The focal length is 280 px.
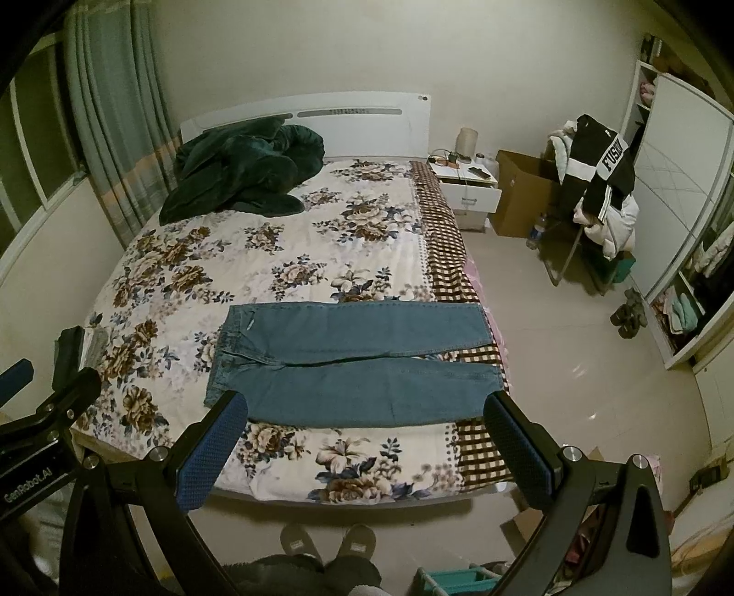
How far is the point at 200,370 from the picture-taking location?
76.3 cm

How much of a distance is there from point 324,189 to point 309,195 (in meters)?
0.094

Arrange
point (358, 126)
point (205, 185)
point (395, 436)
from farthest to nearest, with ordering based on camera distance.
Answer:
point (358, 126)
point (205, 185)
point (395, 436)

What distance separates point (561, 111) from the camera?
137.5 centimetres

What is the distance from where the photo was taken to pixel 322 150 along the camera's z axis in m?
1.634

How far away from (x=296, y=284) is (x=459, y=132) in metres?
1.647

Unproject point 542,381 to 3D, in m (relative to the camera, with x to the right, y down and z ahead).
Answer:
(0.929, 0.367, 1.259)

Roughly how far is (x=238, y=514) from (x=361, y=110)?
2293 millimetres

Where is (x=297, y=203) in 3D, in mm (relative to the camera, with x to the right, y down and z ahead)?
(-336, -528, 1286)

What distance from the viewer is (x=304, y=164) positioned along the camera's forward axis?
1461 mm

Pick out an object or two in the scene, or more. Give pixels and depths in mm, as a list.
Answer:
- nightstand [468,188]: 1608 mm

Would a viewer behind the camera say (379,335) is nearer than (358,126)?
Yes

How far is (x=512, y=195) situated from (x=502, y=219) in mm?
238

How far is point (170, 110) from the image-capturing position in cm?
130.5

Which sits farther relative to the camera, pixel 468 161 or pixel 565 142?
pixel 468 161

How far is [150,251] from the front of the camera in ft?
3.605

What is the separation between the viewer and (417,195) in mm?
1373

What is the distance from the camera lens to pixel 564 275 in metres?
1.744
